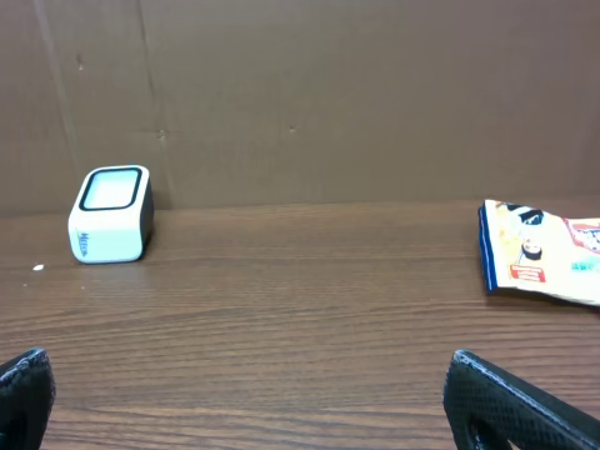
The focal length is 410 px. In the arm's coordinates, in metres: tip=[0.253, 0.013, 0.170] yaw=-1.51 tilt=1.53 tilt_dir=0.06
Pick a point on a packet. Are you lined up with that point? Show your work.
Packet: at (576, 260)
Going straight down, the gripper lands: below the picture
Offset right in the picture ~ 0.299 m
Offset up in the picture ~ 0.251 m
Picture right, in the arm's axes = (cos(yaw), sin(yaw)) = (cos(-1.51), sin(-1.51)) = (0.061, -0.998)
Picture up, in the arm's axes = (-sin(yaw), cos(yaw)) = (0.998, 0.061)
Move = offset right * picture right + offset up * picture up = 0.299 * (0.061, -0.998) + 0.251 * (0.998, 0.061) = (0.269, -0.283) m
Goal = tip + move = (0.253, 0.013) + (0.269, -0.283) = (0.522, -0.270) m
Distance to move = sqrt(0.269**2 + (-0.283)**2) = 0.390 m
Lined up (within 0.02 m)? 0.390 >= 0.02, so no
